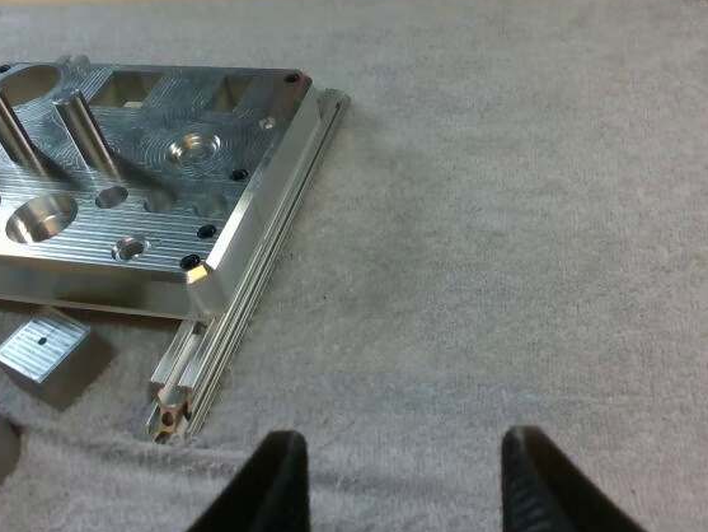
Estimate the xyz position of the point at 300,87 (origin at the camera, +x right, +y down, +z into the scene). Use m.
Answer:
(-0.034, -0.113, 0.492)

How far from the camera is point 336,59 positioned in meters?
0.615

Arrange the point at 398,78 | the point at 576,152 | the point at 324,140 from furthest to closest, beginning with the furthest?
the point at 398,78
the point at 324,140
the point at 576,152

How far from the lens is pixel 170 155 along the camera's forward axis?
1.517 ft

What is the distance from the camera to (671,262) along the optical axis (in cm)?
41.8

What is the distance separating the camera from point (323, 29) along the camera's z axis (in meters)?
0.649

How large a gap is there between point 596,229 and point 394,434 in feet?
0.564

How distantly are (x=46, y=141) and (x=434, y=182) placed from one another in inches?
9.65

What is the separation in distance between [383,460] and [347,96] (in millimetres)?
298

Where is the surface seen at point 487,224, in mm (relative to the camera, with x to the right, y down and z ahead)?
(80, -25, 461)

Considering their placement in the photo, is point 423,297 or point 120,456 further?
point 423,297

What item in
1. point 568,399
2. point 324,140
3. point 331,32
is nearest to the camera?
point 568,399

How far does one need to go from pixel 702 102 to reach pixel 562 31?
0.131 metres

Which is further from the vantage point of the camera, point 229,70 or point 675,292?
point 229,70

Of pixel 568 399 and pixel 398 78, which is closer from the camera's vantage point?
pixel 568 399

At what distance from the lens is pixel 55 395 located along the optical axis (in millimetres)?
406

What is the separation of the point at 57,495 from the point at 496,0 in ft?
1.612

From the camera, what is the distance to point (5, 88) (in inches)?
21.97

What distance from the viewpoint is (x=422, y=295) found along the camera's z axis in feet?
1.415

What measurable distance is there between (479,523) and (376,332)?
0.119 metres

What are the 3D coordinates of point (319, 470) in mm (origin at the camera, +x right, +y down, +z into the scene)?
(-16, 96, 367)

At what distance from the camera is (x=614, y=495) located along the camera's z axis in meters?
0.335

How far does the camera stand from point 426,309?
0.424 metres
